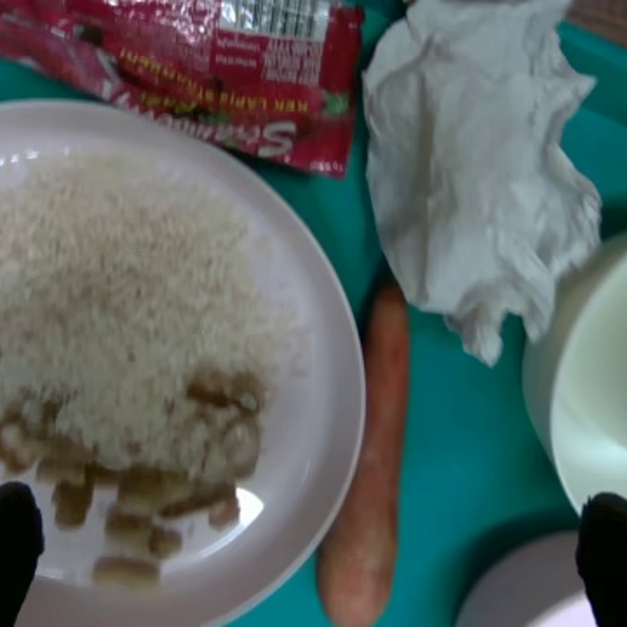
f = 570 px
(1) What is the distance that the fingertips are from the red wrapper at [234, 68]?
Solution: The red wrapper at [234, 68] lies roughly 138 millimetres from the fingertips.
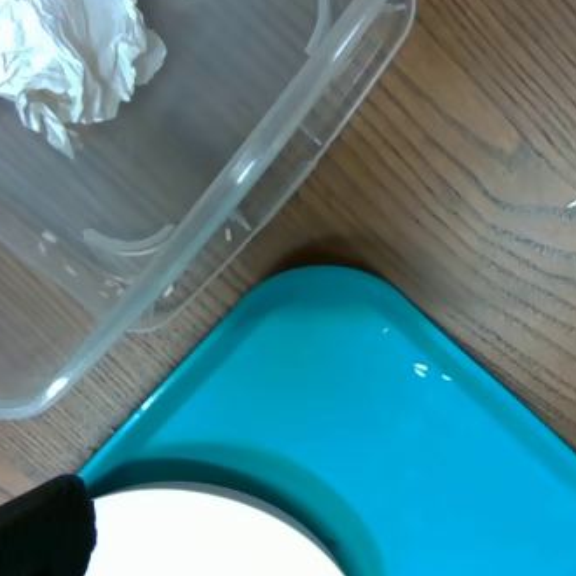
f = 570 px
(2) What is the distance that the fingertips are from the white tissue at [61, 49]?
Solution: The white tissue at [61, 49] lies roughly 184 millimetres from the fingertips.
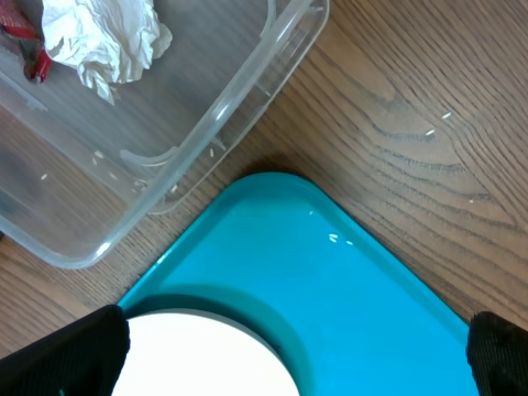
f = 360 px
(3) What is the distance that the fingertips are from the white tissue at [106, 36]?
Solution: The white tissue at [106, 36] lies roughly 181 millimetres from the fingertips.
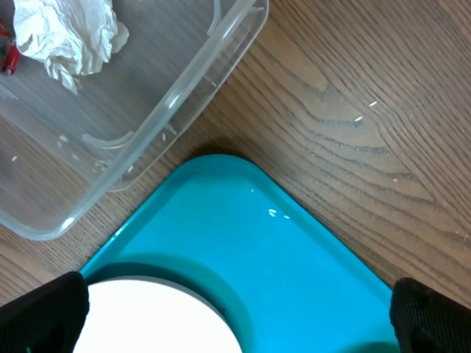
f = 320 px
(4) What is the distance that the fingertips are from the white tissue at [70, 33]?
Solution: The white tissue at [70, 33] lies roughly 183 millimetres from the fingertips.
